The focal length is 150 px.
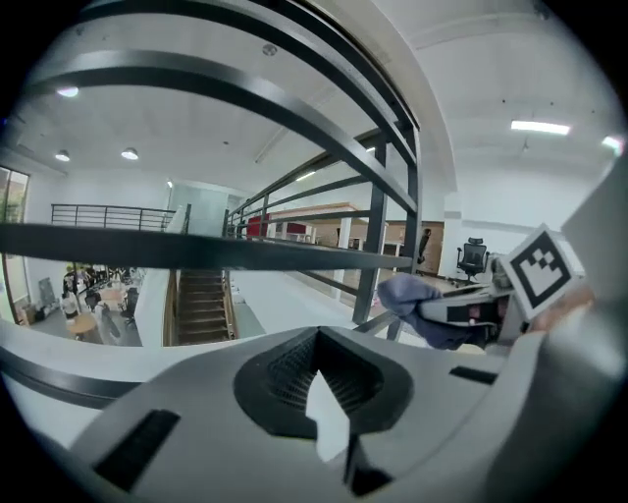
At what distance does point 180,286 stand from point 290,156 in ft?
17.884

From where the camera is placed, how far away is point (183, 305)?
294.6 cm

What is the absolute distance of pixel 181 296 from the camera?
10.037 ft

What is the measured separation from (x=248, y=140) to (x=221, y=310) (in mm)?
5383

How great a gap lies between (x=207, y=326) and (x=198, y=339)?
0.390 m

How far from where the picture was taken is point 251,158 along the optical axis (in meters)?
5.143

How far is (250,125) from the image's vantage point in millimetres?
3272

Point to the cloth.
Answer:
[406, 294]

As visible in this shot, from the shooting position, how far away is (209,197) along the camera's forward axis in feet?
19.300

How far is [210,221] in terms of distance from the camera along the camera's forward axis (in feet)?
19.674

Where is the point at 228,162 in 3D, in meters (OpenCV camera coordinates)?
(-3.392, -3.500, 4.704)

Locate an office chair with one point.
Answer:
[472, 260]

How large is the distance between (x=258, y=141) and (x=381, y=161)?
5.395 metres

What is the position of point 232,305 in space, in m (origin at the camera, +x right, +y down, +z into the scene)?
(-1.978, 1.225, 3.116)

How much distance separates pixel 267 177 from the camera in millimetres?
5776

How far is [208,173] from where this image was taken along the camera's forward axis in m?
4.455
